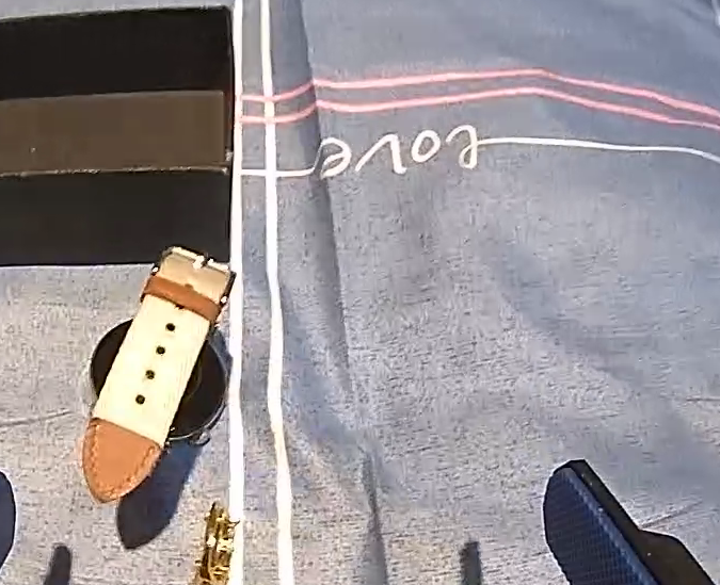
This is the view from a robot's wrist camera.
Depth estimate for the spot at column 172, row 143, please. (Unit: inches) Format: JSON
Answer:
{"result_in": 9.5}
Depth estimate for the spot at column 648, row 450, please. (Unit: inches) Format: JSON
Answer:
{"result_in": 7.4}
Depth estimate for the spot at column 653, row 432, please. (Unit: inches) Format: JSON
Answer:
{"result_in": 7.5}
Depth estimate for the spot at column 53, row 54, please. (Unit: inches) Format: JSON
Answer:
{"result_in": 9.1}
